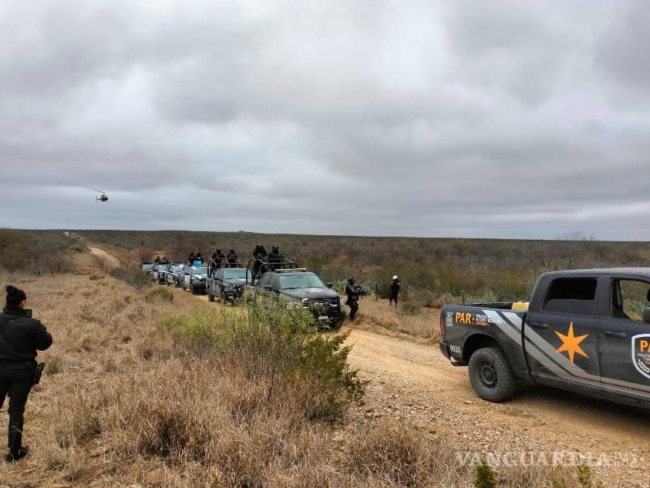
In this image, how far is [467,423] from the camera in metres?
5.17

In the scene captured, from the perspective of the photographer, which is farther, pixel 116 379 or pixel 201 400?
pixel 116 379

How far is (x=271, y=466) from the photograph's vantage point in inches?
137

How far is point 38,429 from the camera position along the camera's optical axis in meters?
4.89

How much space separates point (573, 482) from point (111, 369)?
275 inches

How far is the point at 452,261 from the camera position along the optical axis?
34.1 meters

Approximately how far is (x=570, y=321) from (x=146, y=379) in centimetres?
512

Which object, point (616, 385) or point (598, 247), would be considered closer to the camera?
point (616, 385)

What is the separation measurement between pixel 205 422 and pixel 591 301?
4.53 m

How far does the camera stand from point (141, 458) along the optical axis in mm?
3871

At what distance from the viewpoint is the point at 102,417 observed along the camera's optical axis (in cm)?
452

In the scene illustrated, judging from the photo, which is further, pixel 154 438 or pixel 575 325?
pixel 575 325

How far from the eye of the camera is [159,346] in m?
8.10

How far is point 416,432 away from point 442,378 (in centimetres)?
340

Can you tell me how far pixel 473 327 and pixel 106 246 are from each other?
3049 inches

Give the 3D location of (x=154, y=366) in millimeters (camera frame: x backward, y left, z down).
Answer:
(-6226, 2447, 1764)

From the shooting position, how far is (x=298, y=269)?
1402 centimetres

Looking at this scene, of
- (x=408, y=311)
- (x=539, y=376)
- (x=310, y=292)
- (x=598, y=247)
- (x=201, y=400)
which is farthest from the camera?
(x=598, y=247)

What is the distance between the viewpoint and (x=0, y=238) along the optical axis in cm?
3364

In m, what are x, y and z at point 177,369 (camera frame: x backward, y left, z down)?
(-5.64, 1.92, 1.64)

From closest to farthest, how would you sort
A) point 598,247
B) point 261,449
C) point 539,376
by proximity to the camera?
point 261,449
point 539,376
point 598,247

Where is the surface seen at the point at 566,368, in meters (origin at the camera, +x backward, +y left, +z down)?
(-5.18, -2.88, 1.48)

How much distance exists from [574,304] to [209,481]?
4538 millimetres
